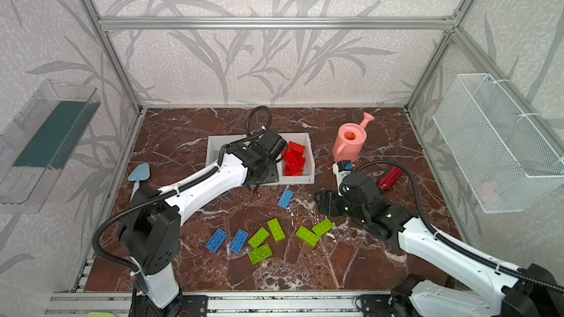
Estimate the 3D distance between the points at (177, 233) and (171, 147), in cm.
67.9
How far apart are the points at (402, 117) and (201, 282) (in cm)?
99.3
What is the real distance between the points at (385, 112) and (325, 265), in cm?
70.0
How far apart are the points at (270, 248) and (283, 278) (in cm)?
8.6
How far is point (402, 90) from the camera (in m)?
1.22
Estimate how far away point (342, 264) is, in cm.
82.9
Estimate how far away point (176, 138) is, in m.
1.13
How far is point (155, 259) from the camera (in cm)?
45.3
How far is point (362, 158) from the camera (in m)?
1.06
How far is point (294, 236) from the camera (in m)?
0.88
